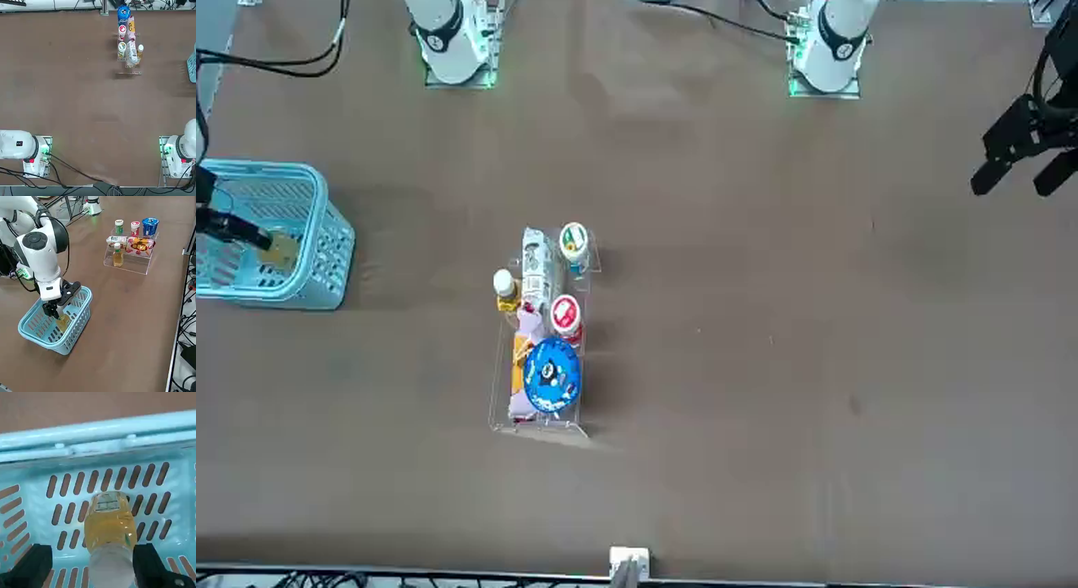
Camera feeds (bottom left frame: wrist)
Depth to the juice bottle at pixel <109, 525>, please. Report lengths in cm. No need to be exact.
20 cm.
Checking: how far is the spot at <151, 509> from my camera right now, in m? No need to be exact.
0.31 m.
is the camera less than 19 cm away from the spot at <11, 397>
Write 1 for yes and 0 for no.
0
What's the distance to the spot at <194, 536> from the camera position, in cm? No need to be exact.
30 cm.
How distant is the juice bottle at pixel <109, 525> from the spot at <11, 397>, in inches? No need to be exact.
9 in.
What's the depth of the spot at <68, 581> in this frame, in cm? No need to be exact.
29 cm.
